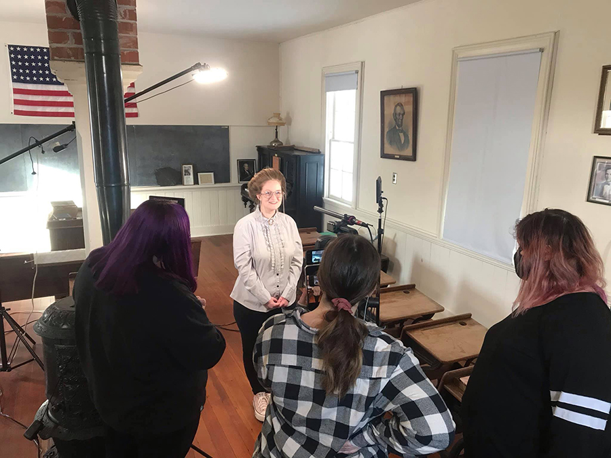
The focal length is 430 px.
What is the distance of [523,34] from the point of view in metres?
2.79

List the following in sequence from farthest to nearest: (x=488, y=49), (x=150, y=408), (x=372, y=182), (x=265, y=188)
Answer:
(x=372, y=182), (x=488, y=49), (x=265, y=188), (x=150, y=408)

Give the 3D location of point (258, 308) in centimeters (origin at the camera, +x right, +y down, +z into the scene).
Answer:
(-26, 43, 234)

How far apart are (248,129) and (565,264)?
5814 millimetres

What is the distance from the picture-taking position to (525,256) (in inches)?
51.4

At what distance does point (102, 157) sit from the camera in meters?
1.81

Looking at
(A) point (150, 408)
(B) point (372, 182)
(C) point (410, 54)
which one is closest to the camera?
(A) point (150, 408)

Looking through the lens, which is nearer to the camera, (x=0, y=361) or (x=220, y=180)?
(x=0, y=361)

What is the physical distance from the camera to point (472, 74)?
10.4 ft

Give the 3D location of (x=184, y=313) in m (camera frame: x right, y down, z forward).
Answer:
(-0.36, 0.26, 1.31)

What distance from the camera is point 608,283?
239 cm

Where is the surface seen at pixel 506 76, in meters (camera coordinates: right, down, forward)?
(1.34, -1.02, 2.89)

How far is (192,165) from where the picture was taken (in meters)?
6.29

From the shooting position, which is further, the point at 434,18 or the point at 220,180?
the point at 220,180

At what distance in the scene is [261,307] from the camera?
2.34 meters

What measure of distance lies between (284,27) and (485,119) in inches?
120

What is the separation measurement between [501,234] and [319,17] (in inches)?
116

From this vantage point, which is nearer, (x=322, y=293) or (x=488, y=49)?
(x=322, y=293)

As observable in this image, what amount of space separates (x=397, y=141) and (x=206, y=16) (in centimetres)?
251

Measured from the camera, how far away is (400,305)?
132 inches

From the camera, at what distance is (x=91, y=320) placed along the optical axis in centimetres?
133

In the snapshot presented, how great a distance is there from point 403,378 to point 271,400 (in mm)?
408

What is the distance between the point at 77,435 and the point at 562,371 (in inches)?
65.2
